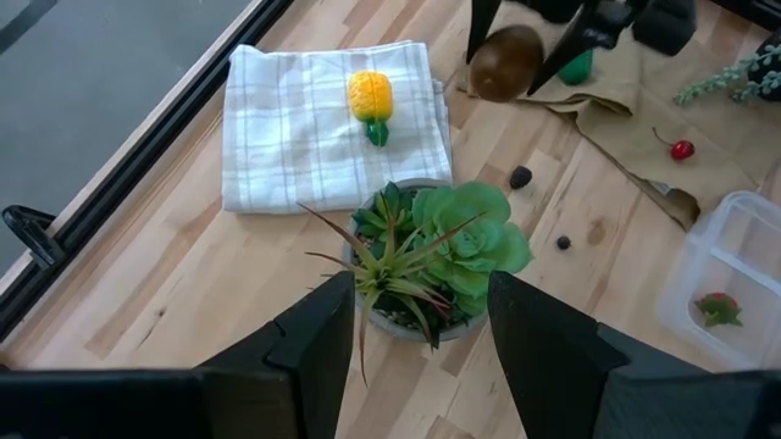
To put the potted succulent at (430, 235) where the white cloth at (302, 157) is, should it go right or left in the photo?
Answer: left
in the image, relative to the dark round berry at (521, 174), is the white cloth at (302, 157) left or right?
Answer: left
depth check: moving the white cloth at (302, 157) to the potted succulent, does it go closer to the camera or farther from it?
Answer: closer
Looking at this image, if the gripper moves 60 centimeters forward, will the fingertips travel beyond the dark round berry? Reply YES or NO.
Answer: YES
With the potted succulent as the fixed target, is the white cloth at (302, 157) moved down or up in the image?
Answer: down
